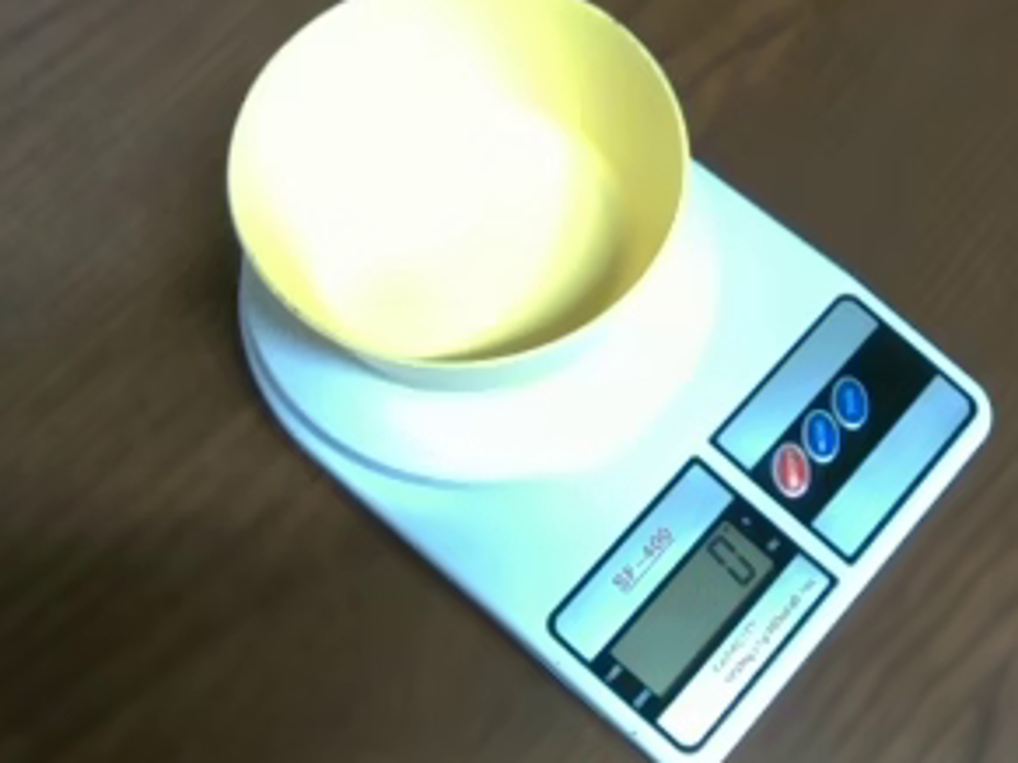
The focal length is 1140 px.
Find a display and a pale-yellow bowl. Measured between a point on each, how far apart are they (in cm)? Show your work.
Display: at (725, 572), depth ≈ 32.5 cm
Pale-yellow bowl: at (460, 141), depth ≈ 33.5 cm
Difference in the image plane ≈ 14.8 cm
Depth difference = 33.5 - 32.5 = 1.0 cm
Distance = √(difference in the image plane² + depth difference²) = √(14.8² + 1.0²) = 14.8 cm
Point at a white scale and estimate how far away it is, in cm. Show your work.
Pixel: (669, 495)
Opposite edges: (439, 566), (749, 205)
Size in pixels = √((749 - 439)² + (566 - 205)²) = 476 px
Physical size ≈ 14.9 cm
Distance from the camera = focal length × physical size / size in pixels = 1140 × 14.9 / 476 = 35.7 cm
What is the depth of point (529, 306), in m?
0.327
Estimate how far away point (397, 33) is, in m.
0.314
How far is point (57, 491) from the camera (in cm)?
34.9
